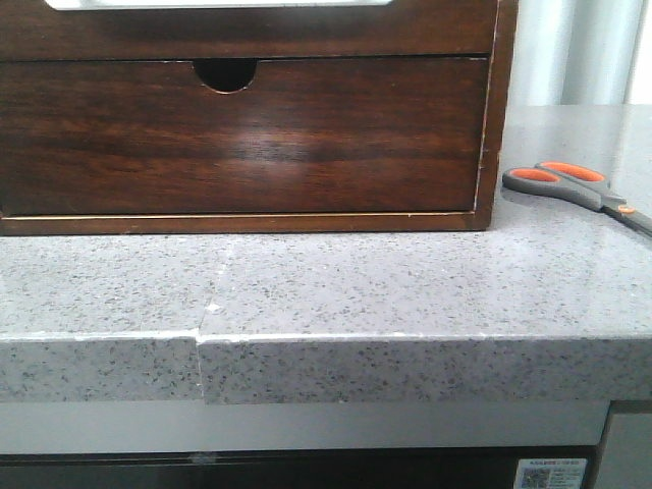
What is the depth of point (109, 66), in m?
0.31
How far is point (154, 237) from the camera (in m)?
0.34
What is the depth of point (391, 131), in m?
0.32
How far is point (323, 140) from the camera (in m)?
0.33
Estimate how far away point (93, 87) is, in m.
0.31
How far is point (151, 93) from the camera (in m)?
0.31
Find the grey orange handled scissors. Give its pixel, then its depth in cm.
(543, 178), 43.4 cm
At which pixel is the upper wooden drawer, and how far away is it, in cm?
(30, 30), 30.0 cm
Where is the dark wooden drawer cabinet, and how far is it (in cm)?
(392, 118), 31.8 cm
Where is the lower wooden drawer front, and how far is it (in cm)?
(79, 138), 32.5 cm
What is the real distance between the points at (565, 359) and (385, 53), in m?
0.20
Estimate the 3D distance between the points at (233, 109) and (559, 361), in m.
0.23
